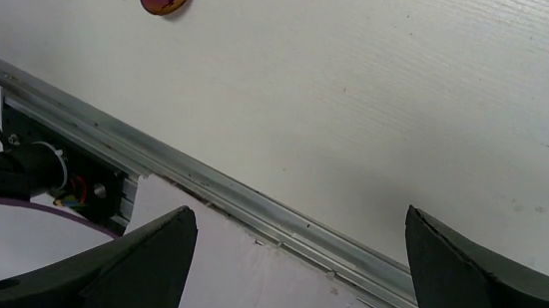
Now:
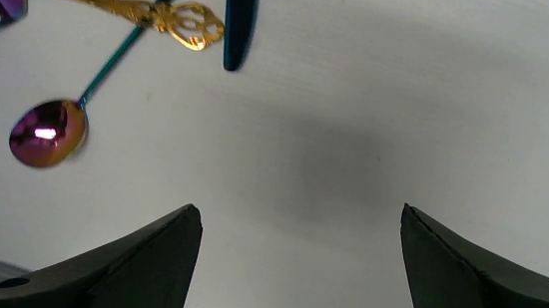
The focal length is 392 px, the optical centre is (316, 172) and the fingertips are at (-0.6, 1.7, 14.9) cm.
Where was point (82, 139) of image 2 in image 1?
[188, 0]
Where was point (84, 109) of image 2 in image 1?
out of view
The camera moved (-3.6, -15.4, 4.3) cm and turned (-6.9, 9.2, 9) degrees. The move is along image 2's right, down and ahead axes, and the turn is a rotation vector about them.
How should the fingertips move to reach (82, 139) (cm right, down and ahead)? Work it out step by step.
Match in image 1: (188, 0)
Lens distortion: small
With the camera's turn undone = (188, 0) rotated by (6.9, -9.2, -9) degrees = (69, -45)
Disparity in y = -45 - 139 = -184 px
Pixels from centre = -45 - 172 = -217 px
Depth = (focal length * move down - pixels from centre * move ahead) / disparity = (392 * (-15.4) - (-217) * 4.3) / (-184) = (-6036.8 - (-933.1)) / (-184) = -5103.7 / (-184) = 27.7 cm
Right of the camera: about -16.7 cm
Down from the camera: about -2.4 cm
Offset = (right, down, depth) - fingertips = (-16.7, -2.4, 27.7) - (-0.6, 1.7, 14.9) = (-16.1, -4.1, 12.8) cm
Between the fingers? no
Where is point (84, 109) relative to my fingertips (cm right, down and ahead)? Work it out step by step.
Match in image 1: out of view, so can't triangulate
Depth by eye: about 26.7 cm
Right of the camera: about -16.0 cm
Down from the camera: about -4.4 cm
Offset = (right, down, depth) - fingertips = (-16.0, -4.4, 26.7) - (-0.6, 1.7, 14.9) = (-15.4, -6.1, 11.8) cm
Between the fingers? no
